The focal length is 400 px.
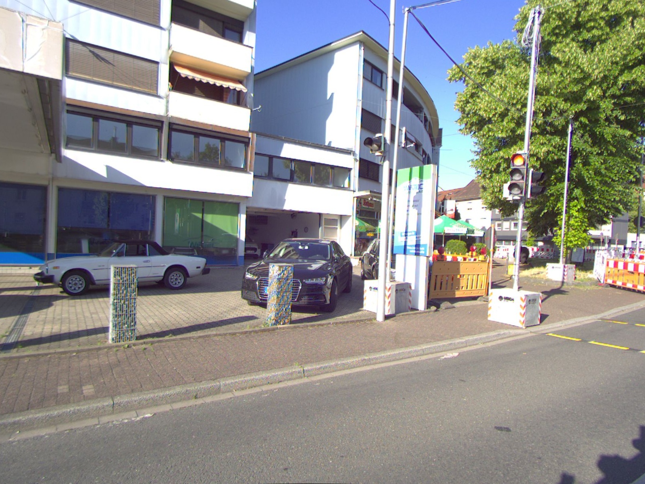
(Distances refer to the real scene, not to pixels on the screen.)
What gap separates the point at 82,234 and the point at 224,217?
563cm

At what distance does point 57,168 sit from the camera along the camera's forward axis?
13.6 metres

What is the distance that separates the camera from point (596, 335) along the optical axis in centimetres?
696

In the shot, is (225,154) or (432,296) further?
(225,154)

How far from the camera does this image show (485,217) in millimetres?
70850

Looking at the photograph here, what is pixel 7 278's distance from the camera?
36.4 feet

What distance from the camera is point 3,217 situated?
13365mm

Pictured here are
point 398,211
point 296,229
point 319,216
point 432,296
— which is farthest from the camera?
point 296,229

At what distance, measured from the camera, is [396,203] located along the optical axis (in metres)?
9.25

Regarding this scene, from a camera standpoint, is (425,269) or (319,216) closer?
(425,269)

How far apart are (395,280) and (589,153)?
1348 cm

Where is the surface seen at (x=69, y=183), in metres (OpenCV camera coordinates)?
(-9.30, -2.06, 14.33)

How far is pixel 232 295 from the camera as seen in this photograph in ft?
30.2

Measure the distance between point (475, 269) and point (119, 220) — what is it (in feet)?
42.8

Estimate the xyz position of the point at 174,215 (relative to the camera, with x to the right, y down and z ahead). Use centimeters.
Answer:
(-623, -107, 1653)

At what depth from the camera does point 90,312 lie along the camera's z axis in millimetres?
6984

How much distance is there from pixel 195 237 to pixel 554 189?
1537cm

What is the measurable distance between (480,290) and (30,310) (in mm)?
10339

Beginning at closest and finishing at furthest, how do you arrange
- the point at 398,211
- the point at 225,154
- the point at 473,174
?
the point at 398,211 < the point at 473,174 < the point at 225,154

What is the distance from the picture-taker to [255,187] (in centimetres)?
1853

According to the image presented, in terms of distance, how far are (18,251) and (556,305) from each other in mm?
16960

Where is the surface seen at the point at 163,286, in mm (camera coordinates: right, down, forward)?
(-4197, 1143, 10359)

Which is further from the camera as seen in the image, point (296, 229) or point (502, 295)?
point (296, 229)
